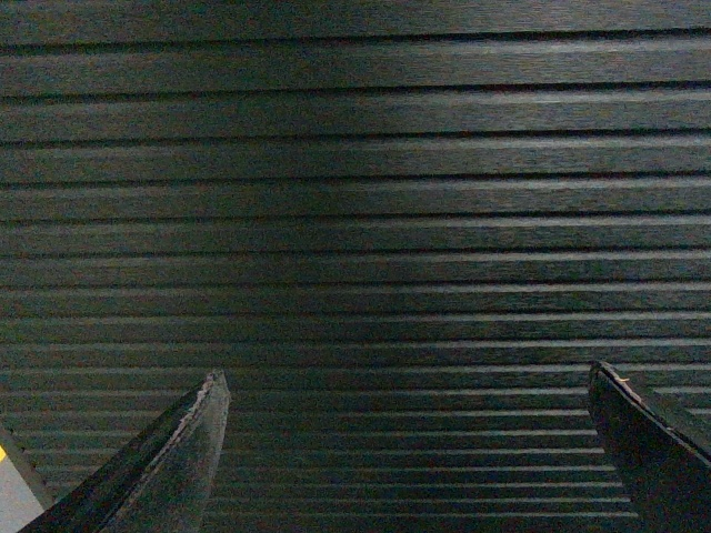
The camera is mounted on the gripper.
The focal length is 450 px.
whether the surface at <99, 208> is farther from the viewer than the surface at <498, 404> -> no
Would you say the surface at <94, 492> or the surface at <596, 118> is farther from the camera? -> the surface at <596, 118>
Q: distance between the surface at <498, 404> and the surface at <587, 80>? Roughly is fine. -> 22 cm
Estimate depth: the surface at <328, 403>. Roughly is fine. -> 33 cm
